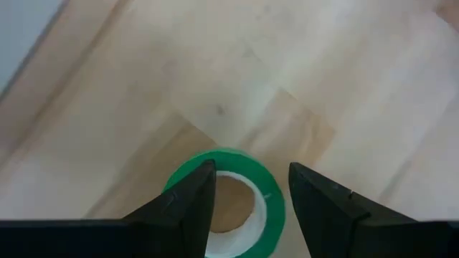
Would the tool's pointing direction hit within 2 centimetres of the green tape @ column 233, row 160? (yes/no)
yes
